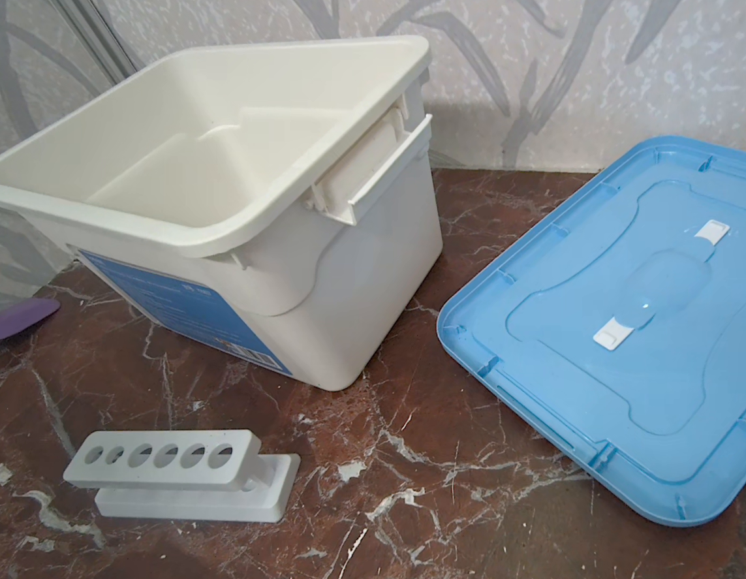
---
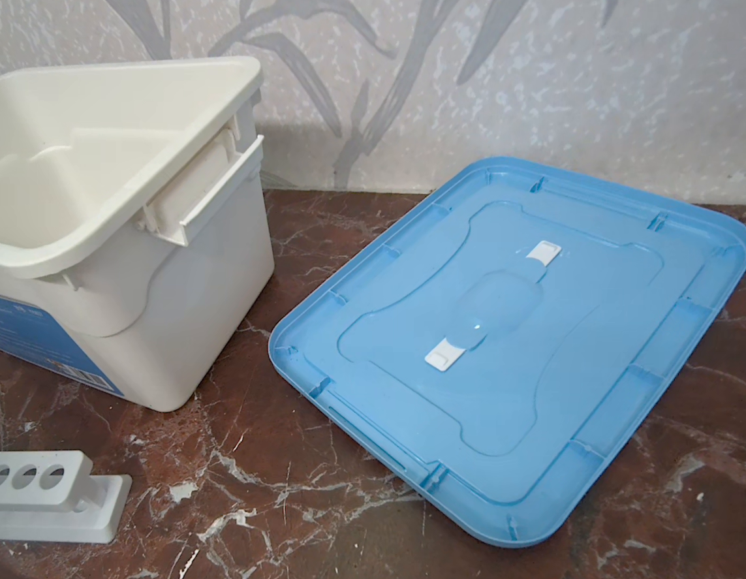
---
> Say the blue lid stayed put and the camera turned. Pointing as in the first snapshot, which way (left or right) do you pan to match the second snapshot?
Right
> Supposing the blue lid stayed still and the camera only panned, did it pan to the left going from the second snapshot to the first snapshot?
Yes
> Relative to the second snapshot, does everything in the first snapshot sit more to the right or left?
Right
